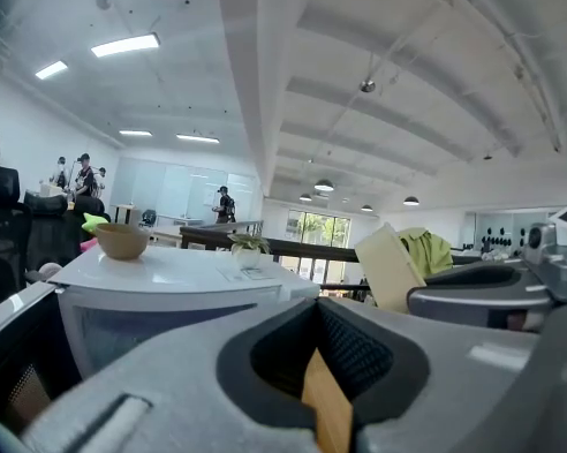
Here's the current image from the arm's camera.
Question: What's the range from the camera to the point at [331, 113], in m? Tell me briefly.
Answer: The range from the camera to the point at [331, 113] is 3.22 m.

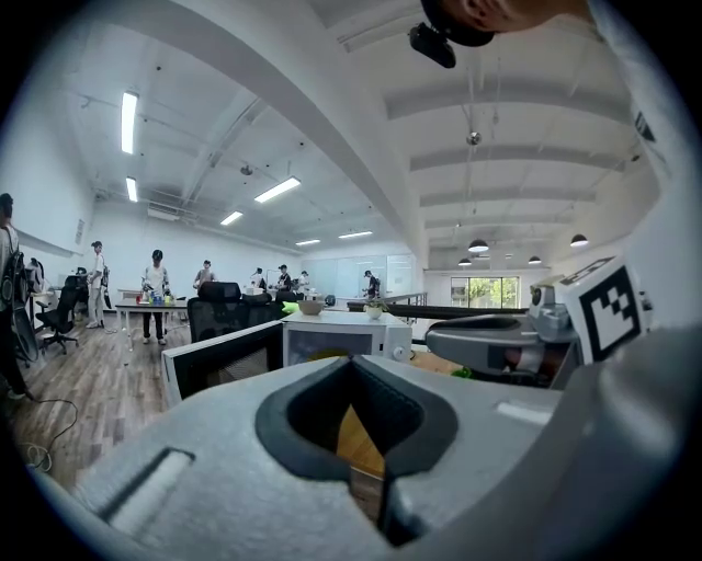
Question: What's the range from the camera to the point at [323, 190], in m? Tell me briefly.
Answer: The range from the camera to the point at [323, 190] is 3.93 m.

